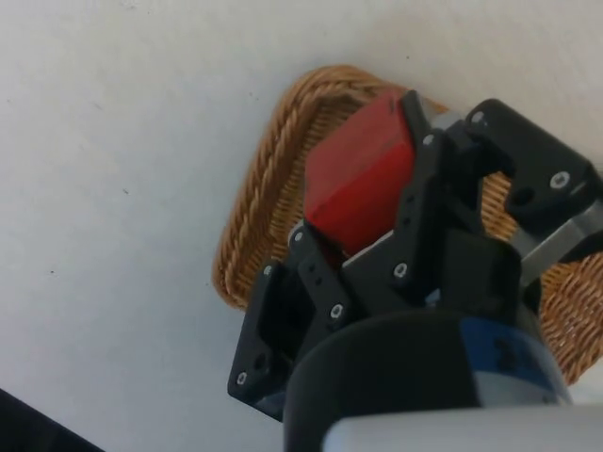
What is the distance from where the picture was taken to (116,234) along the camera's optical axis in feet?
1.49

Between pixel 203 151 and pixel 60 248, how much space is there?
0.510 feet

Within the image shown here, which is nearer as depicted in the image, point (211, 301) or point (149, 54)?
point (149, 54)

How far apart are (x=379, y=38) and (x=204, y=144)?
0.14 meters

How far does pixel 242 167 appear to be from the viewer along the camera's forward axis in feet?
1.34

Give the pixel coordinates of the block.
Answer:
(363, 173)

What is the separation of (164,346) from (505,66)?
375 mm

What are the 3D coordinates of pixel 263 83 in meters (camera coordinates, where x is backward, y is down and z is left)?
(-0.369, -0.098, 0.026)

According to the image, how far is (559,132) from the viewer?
38.6 centimetres

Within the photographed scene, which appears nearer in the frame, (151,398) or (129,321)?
(129,321)

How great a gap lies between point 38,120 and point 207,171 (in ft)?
0.38

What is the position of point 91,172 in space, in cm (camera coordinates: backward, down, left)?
(-41.7, -4.6, 15.3)

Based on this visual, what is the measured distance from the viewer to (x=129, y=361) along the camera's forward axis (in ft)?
1.82

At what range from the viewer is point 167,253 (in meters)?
0.46

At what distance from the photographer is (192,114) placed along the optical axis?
0.38 m

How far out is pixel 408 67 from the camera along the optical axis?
360 millimetres

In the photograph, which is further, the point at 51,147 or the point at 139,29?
the point at 51,147

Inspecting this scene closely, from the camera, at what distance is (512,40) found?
0.35m
